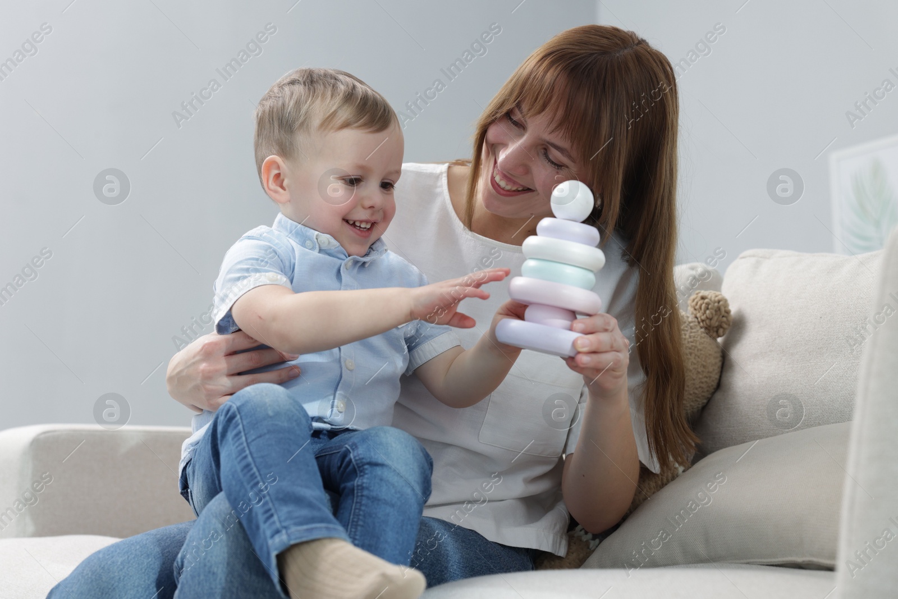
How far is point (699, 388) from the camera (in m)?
2.935
